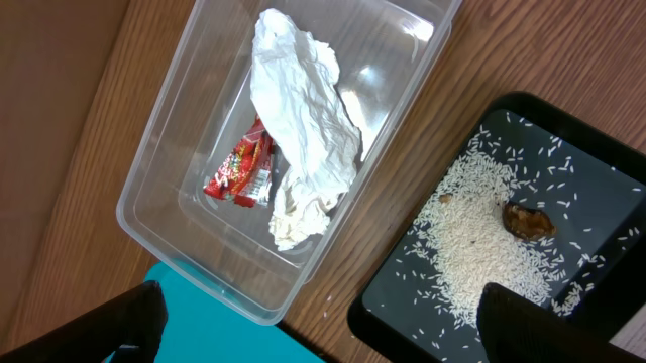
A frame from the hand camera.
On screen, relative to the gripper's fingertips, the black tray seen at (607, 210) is higher.
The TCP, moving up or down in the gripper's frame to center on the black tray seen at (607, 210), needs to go 7.4 cm down.
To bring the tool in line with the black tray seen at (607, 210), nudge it right.
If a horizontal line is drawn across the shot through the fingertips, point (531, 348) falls below it.
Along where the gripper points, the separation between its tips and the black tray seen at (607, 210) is 18.2 cm.
